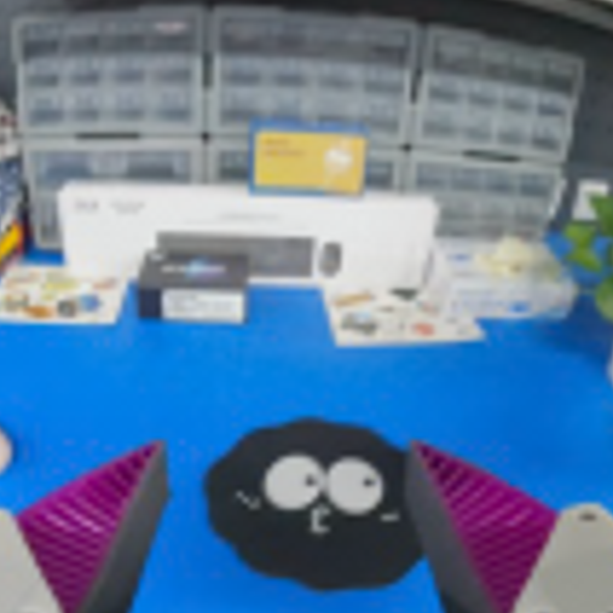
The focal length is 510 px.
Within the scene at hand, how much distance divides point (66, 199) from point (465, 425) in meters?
0.597

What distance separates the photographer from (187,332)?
0.643 meters

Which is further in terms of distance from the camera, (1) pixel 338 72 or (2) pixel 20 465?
(1) pixel 338 72

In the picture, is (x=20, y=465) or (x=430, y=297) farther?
(x=430, y=297)

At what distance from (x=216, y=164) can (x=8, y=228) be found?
0.349 meters

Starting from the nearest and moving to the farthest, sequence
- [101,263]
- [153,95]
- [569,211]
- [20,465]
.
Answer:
[20,465]
[153,95]
[101,263]
[569,211]

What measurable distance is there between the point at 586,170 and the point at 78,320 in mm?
990

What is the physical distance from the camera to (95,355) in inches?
22.97

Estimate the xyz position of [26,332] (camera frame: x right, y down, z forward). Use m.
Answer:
(-0.370, 0.043, 0.600)

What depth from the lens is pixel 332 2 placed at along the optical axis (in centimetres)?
71.7

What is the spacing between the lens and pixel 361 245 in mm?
725

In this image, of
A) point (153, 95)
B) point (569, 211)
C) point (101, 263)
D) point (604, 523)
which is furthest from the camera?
point (569, 211)

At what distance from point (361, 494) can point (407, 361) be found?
0.719 feet

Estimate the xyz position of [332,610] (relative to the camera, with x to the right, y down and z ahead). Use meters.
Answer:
(0.024, 0.249, 0.358)

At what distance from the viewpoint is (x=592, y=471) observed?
482 millimetres

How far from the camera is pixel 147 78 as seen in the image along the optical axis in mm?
625

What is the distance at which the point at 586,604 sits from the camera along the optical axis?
0.067 meters

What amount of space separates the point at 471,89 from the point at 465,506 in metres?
0.689

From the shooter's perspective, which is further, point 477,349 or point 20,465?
point 477,349

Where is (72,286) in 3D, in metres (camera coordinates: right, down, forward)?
(-0.346, -0.024, 0.695)

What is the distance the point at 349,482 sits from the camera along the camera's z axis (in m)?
0.468

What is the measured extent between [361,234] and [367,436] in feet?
1.017

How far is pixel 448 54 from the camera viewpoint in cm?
63.2
